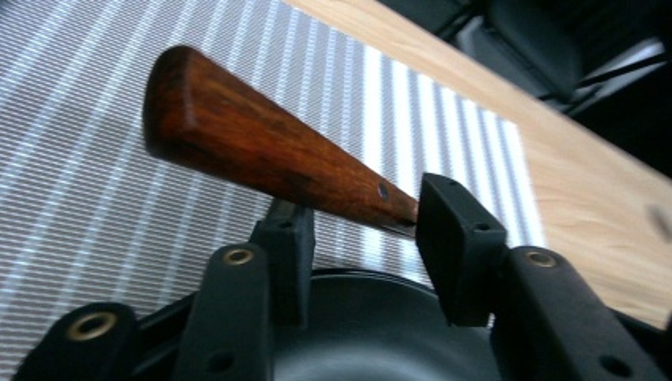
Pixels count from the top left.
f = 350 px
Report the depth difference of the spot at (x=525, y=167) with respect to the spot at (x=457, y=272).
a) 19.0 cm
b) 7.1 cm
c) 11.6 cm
a)
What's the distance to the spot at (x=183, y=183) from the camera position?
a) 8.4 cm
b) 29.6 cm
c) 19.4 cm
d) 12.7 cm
d)
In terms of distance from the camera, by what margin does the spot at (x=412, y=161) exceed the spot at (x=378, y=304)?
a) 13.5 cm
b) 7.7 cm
b)
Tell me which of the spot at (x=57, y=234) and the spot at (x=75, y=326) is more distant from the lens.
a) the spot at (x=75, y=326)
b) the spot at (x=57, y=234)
b)
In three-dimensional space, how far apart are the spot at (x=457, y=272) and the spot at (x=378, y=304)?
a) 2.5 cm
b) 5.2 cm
b)
